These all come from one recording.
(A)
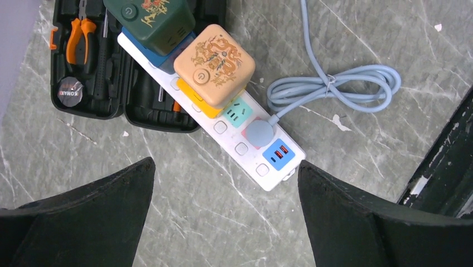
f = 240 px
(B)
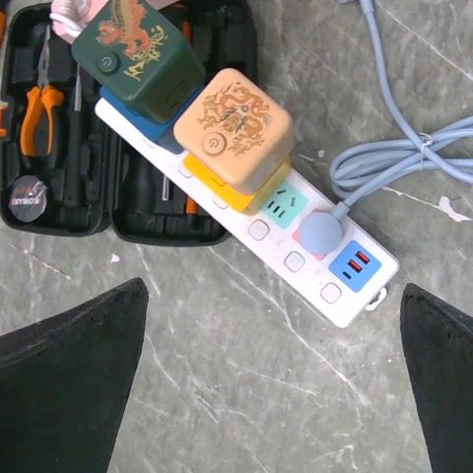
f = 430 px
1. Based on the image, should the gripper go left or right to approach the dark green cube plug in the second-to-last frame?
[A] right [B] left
B
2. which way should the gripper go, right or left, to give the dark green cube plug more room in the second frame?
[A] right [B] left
A
